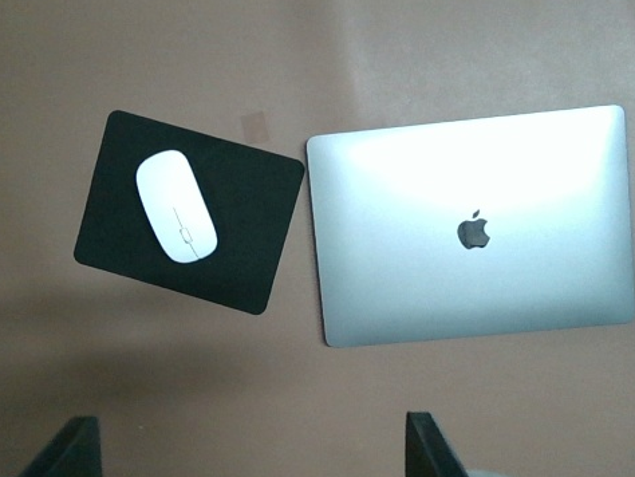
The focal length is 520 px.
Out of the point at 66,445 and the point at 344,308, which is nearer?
the point at 66,445

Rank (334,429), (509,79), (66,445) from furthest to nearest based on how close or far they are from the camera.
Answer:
(334,429) → (509,79) → (66,445)

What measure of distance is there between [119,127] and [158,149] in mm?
45

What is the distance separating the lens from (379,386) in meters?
0.534

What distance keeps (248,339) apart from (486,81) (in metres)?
0.347

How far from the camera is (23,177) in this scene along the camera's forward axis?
0.515 metres

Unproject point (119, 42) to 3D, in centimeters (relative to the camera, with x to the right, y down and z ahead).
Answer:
(-19.7, -19.6, 50.2)

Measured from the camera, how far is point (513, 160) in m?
0.509

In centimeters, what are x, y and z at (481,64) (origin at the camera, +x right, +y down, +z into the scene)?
(15.7, -16.7, 50.4)

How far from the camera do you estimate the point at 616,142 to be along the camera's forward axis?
0.507 metres

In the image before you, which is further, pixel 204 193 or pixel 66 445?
pixel 204 193

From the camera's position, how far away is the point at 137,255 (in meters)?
0.521

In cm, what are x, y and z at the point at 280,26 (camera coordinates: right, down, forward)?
(-3.6, -20.7, 50.0)

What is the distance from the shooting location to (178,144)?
0.510 meters

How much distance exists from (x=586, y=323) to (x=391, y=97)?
0.959 ft

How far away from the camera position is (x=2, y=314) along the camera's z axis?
52.9 centimetres

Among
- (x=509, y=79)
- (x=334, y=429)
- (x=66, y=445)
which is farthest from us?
(x=334, y=429)

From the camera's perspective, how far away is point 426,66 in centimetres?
50.3

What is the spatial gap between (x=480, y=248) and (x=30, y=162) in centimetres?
46.2

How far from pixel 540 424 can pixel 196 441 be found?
353 millimetres

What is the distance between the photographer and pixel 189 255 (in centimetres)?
50.7

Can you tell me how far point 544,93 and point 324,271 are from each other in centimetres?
27.2

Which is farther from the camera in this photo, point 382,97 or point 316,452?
point 316,452
